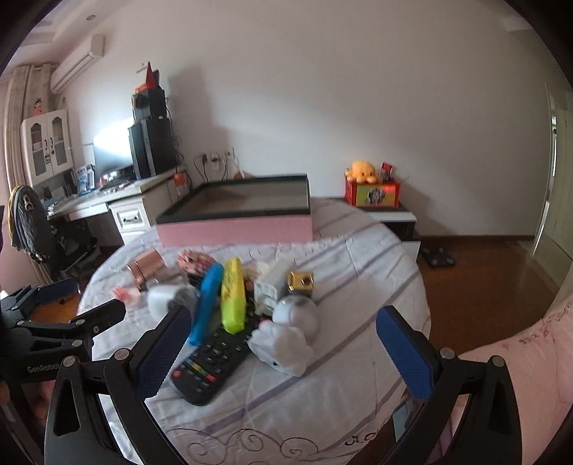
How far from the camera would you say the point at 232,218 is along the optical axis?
13.38 inches

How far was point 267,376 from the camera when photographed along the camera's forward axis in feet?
0.522

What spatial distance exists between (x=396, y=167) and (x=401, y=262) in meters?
1.322

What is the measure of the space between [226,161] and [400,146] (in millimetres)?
1188

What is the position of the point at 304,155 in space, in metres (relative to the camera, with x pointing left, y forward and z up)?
(-0.143, 1.335, 0.574)

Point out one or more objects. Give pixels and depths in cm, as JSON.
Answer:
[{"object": "black remote", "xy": [211, 361], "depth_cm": 16.5}, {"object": "red toy box", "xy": [372, 191], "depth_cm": 120.2}]

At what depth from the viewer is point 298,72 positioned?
3.488 feet

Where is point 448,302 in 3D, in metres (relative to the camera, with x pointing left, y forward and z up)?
(-0.980, 1.002, -0.341)

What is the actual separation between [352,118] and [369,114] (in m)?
0.122

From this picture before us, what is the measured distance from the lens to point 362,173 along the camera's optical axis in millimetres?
1168

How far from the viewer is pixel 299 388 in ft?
0.481

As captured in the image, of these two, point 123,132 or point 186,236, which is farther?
point 123,132

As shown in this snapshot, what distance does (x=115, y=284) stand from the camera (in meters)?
0.280

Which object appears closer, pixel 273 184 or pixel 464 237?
pixel 273 184

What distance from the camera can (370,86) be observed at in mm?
1055

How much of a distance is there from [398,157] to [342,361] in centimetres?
149.6

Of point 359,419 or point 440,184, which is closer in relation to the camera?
point 359,419

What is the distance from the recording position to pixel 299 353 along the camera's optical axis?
15.3 cm
